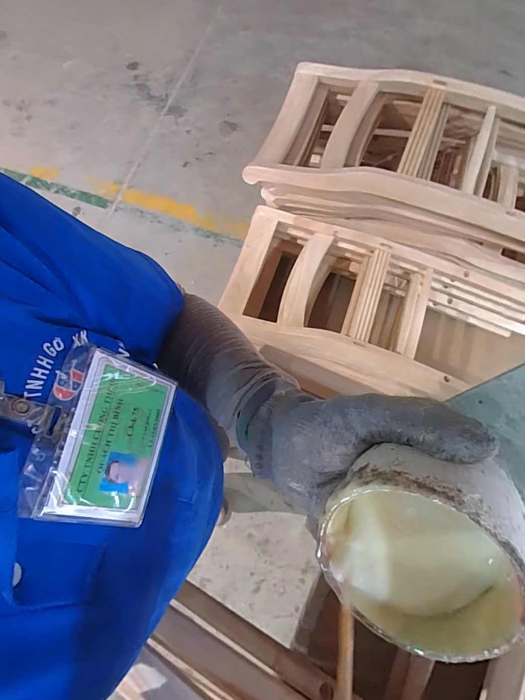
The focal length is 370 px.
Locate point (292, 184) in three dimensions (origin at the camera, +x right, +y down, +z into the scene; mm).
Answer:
(82, -445, 1000)

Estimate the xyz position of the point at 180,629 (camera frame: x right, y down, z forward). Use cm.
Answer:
(-9.7, 33.1, 44.1)

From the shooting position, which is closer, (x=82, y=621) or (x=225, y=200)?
(x=82, y=621)

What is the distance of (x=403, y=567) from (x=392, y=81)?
121.5 centimetres

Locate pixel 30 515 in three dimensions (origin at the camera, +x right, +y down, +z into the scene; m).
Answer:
(-0.121, 0.087, 0.195)

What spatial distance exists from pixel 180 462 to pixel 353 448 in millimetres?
146

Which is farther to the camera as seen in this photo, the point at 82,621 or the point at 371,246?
the point at 371,246

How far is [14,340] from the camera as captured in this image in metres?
0.187

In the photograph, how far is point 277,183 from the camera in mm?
1023

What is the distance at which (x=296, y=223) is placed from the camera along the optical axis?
3.795 feet

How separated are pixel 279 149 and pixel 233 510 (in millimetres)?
1201

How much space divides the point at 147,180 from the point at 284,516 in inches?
61.44

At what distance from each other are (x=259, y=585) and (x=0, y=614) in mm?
1208

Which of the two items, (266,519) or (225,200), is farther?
(225,200)

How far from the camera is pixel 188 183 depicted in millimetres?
1711

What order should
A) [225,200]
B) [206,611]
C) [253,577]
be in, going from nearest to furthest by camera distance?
[206,611] → [253,577] → [225,200]

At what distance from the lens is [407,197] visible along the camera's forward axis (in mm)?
912

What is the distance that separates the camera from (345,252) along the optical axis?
118.8 centimetres

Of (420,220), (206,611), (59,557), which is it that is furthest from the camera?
(420,220)

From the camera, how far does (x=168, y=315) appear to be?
0.312 meters

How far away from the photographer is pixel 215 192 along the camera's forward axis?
1663 millimetres

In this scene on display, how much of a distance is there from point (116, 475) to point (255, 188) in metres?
1.563

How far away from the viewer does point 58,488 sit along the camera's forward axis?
0.676 feet
